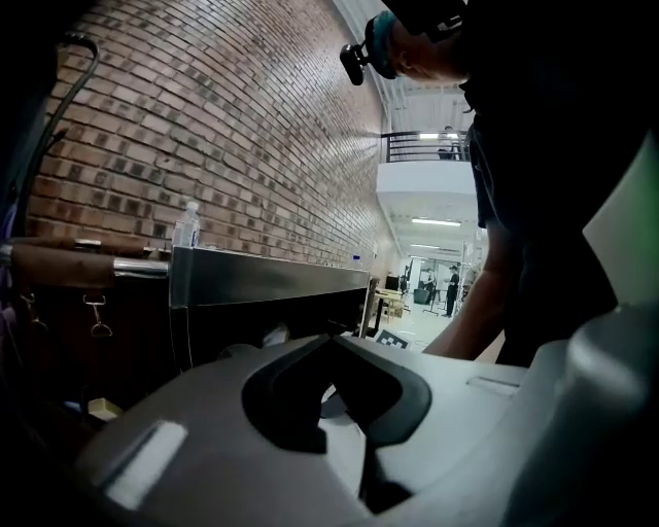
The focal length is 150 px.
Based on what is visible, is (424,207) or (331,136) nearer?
(331,136)

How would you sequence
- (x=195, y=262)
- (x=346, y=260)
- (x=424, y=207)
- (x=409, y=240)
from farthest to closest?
(x=409, y=240) → (x=424, y=207) → (x=346, y=260) → (x=195, y=262)

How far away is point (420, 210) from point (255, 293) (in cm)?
354.2

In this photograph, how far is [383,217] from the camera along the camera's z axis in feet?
11.061

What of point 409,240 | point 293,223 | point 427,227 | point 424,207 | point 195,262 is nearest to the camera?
point 195,262

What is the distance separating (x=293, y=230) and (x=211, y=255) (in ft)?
2.714

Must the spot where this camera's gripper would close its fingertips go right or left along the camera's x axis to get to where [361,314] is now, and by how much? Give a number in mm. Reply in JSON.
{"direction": "right", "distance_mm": 167}

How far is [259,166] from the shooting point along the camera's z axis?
0.684 meters

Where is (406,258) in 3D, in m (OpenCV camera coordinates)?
(2.505, -0.106, 4.769)

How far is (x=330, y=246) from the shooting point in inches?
56.00

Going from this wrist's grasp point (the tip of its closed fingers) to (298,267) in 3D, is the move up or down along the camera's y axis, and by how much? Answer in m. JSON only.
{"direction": "up", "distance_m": 0.042}

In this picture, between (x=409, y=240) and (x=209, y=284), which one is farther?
(x=409, y=240)

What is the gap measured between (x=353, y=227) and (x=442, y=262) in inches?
150.87

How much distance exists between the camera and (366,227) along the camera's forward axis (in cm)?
229.2

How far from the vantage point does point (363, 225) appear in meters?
2.202

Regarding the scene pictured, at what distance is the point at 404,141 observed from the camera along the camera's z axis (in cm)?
246.4

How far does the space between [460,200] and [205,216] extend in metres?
3.221

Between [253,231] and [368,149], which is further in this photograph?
[368,149]

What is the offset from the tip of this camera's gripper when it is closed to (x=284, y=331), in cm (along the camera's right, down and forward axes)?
(-17.8, 21.3, 44.0)

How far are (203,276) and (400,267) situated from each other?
528.8 centimetres

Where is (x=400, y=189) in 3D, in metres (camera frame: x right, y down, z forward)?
(1.189, -1.220, 2.351)

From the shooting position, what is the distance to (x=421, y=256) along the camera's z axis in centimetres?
444.4

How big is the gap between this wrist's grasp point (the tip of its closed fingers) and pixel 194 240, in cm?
45.0

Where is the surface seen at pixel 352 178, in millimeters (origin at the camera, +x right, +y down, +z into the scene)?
(269, -969, 1662)

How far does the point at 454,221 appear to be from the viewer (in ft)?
9.613

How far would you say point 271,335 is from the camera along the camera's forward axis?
49.8 centimetres

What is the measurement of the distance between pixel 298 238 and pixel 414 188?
7.441ft
